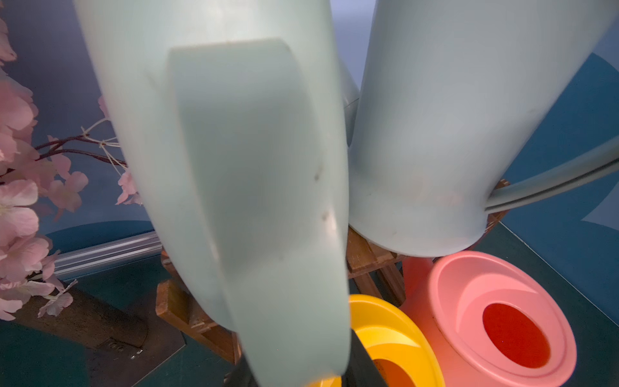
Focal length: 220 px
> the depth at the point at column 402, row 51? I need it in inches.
Depth: 4.0in.
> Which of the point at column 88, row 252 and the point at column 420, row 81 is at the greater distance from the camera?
The point at column 88, row 252.
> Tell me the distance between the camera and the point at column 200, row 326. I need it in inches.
Looks like 6.3in.
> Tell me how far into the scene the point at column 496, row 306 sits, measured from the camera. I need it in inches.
About 6.4in from the camera.
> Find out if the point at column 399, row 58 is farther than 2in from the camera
Yes.
